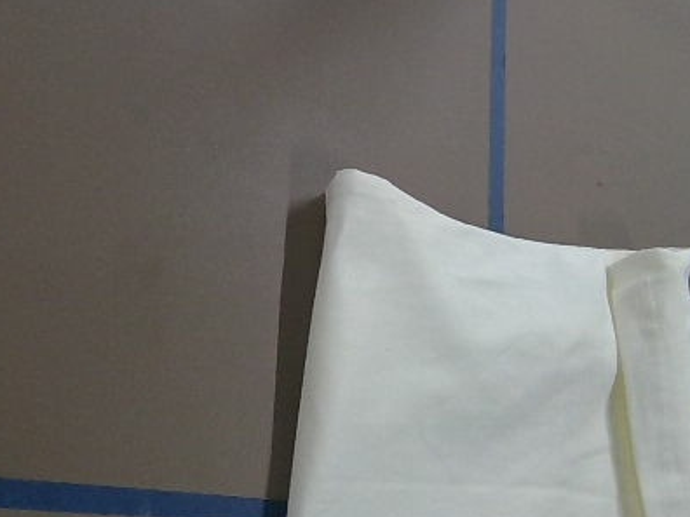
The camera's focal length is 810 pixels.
Input: Which has the larger depth value, pixel column 575, row 112 or the shirt at column 478, row 456?
Options: pixel column 575, row 112 | the shirt at column 478, row 456
Output: pixel column 575, row 112
Input: Which has the larger depth value, pixel column 370, row 114 or pixel column 168, row 335?
Options: pixel column 370, row 114 | pixel column 168, row 335
Output: pixel column 370, row 114
Input: Which has the larger depth value, pixel column 535, row 296 or pixel column 689, row 159?
Options: pixel column 689, row 159 | pixel column 535, row 296
Output: pixel column 689, row 159
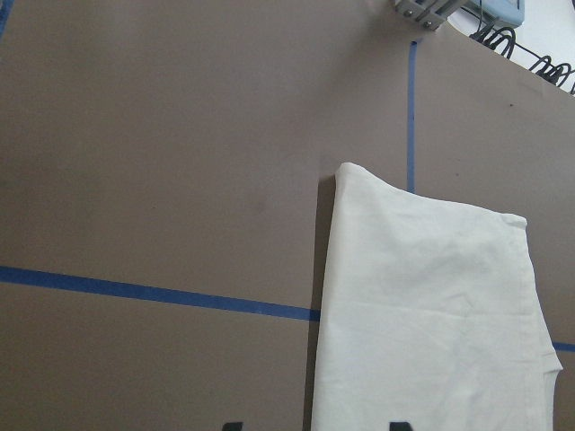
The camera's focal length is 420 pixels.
Input: Which has the larger depth value, pixel column 294, row 306 or pixel column 438, row 276?
Options: pixel column 294, row 306 | pixel column 438, row 276
Output: pixel column 438, row 276
Input: Which has the larger depth value, pixel column 168, row 286 or pixel column 429, row 173?
Options: pixel column 429, row 173 | pixel column 168, row 286
Output: pixel column 429, row 173
Input: Which has the larger depth value, pixel column 274, row 301 or the shirt at column 431, row 314?
Options: the shirt at column 431, row 314 | pixel column 274, row 301
Output: the shirt at column 431, row 314
